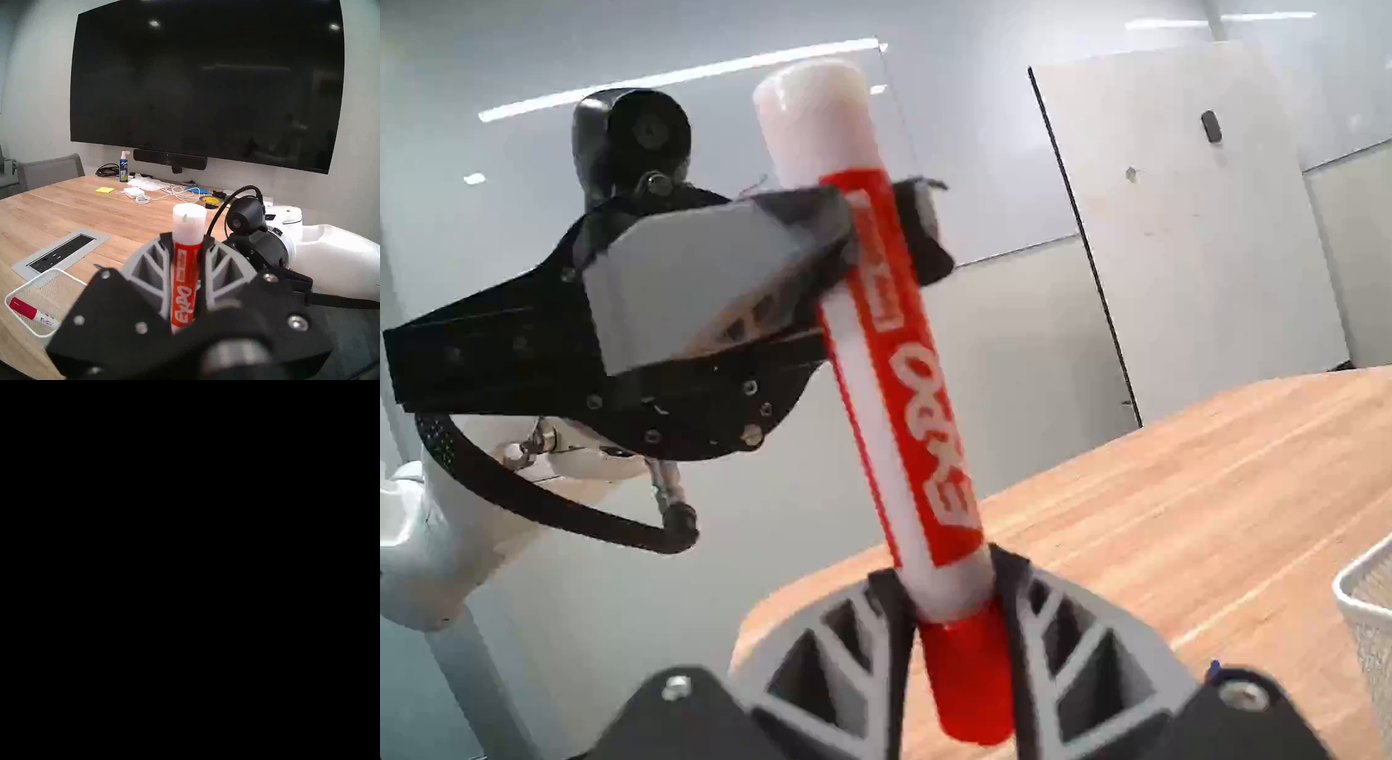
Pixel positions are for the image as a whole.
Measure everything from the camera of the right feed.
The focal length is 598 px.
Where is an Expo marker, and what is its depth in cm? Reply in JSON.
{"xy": [913, 389], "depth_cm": 9.5}
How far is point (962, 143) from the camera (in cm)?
217.8
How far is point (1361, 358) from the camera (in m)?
2.60
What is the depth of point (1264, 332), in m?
2.36
